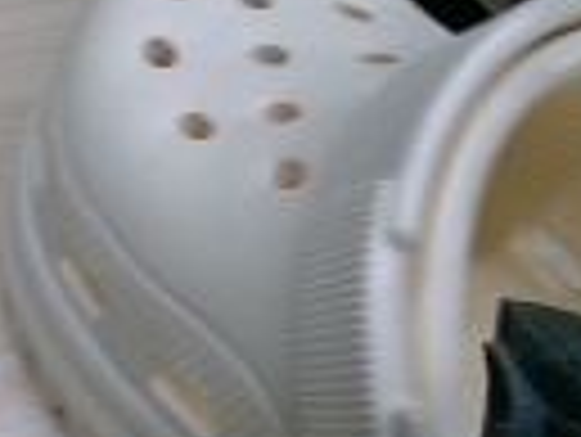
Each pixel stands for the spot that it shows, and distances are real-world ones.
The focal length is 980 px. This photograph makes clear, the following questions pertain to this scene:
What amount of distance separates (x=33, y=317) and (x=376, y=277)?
0.330 ft

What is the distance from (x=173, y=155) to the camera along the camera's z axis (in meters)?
0.181

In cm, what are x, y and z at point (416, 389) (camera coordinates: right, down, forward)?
(1.4, 2.0, 11.5)

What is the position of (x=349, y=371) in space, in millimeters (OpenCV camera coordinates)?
(7, 20, 128)

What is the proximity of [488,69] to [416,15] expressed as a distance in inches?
3.21

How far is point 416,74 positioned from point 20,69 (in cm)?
17.6

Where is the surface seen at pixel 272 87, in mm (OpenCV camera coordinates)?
(-4, -24, 189)

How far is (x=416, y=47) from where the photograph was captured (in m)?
0.203

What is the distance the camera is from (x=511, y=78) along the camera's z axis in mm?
143

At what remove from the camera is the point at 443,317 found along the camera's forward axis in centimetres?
12.8

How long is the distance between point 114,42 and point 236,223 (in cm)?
5.5

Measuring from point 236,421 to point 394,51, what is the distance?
0.081 metres

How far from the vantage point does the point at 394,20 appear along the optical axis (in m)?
0.214

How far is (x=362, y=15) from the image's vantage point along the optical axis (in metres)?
0.212

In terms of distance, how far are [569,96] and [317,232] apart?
2.15 inches

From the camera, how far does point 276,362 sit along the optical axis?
153 millimetres

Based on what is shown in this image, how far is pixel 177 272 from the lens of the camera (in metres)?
0.171

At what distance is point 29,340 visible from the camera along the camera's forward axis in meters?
0.209
